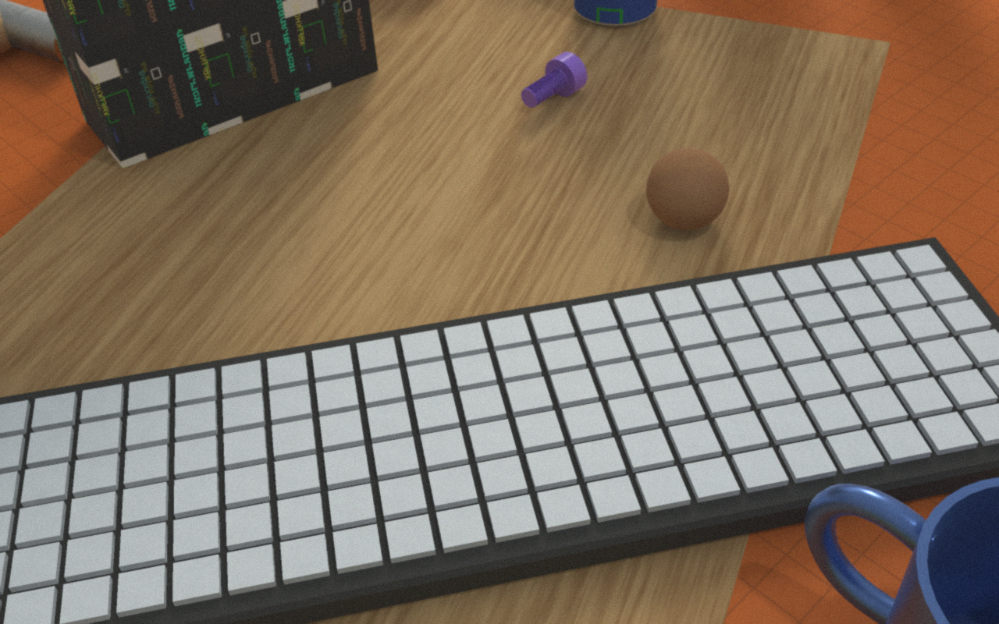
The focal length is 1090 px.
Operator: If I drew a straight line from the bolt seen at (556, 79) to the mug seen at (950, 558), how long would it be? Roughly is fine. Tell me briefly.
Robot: Estimated: 14 inches.
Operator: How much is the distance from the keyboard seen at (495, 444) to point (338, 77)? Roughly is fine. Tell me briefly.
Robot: Best guess: 12 inches.
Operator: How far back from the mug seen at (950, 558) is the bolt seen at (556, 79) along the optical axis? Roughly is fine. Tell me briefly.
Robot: About 11 inches.
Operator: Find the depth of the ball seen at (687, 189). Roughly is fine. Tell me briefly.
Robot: It's 20 inches away.
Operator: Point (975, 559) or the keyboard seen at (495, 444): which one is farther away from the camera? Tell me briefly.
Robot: I'd go with the keyboard seen at (495, 444).
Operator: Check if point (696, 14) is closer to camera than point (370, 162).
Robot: no
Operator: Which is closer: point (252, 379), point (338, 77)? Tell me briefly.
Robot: The nearer one is point (252, 379).
